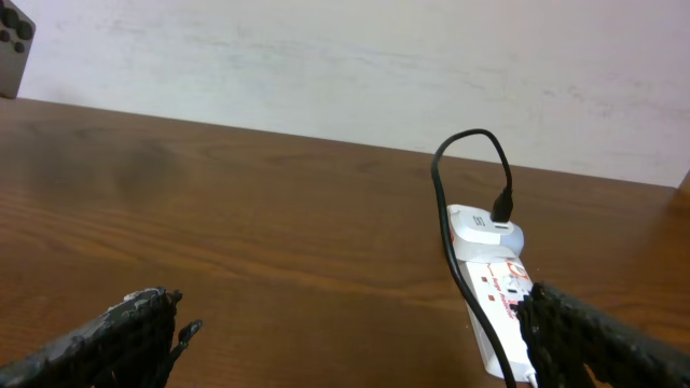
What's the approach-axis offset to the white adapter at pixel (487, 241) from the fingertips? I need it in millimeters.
212 millimeters

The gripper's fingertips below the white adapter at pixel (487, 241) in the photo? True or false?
true

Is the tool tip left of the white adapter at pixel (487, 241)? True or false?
true

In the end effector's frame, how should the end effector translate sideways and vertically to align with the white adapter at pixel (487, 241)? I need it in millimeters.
138 millimeters to the right, 110 millimeters down

